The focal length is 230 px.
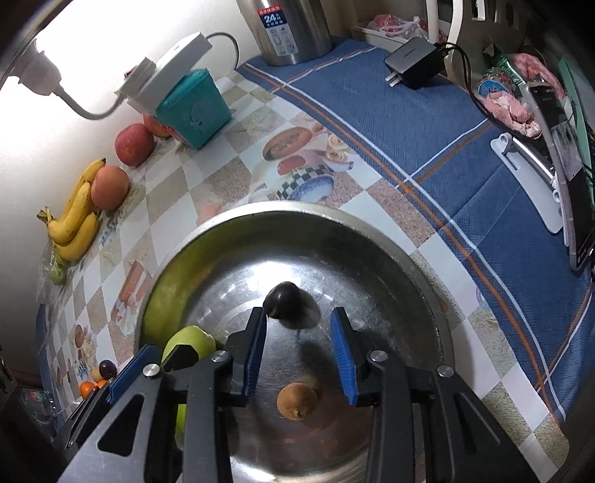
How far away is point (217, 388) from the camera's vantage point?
0.063 m

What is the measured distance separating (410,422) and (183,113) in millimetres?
305

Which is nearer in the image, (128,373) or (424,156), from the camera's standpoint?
(128,373)

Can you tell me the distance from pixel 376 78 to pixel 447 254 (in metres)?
0.237

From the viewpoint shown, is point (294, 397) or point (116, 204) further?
point (116, 204)

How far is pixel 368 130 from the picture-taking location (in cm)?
18.8

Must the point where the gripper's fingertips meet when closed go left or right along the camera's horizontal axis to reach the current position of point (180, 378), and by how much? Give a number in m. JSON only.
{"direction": "left", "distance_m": 0.044}

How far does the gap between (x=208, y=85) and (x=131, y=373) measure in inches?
11.45

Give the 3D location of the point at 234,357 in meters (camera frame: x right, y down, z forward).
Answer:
(-0.024, 0.040, 0.081)

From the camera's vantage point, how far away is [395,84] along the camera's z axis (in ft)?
0.661

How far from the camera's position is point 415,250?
14.4 cm

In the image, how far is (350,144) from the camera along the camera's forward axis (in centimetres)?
18.7

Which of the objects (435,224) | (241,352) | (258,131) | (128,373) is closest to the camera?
(241,352)

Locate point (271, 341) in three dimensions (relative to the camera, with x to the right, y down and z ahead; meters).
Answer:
(-0.018, 0.062, 0.155)

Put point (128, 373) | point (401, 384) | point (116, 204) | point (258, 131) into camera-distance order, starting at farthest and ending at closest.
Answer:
point (116, 204) > point (258, 131) > point (128, 373) > point (401, 384)

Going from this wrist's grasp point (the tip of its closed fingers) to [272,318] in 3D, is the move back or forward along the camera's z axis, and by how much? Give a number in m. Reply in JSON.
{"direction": "forward", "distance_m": 0.032}

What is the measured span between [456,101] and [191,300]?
0.356m

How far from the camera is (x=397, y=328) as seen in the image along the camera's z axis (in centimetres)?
12.8

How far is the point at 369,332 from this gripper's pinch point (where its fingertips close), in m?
0.049

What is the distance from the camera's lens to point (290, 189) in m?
0.188

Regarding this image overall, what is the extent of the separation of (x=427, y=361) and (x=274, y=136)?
0.780 ft

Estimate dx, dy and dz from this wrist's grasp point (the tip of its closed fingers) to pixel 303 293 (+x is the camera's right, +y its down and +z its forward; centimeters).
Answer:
(0.4, -1.0, 3.0)

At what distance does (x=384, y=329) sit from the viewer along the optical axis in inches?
5.27

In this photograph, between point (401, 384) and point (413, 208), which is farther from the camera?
point (413, 208)

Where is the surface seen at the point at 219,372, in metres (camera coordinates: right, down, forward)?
(-0.028, 0.042, 0.071)

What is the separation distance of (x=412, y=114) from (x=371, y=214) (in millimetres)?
135

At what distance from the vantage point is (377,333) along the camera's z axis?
0.135 metres
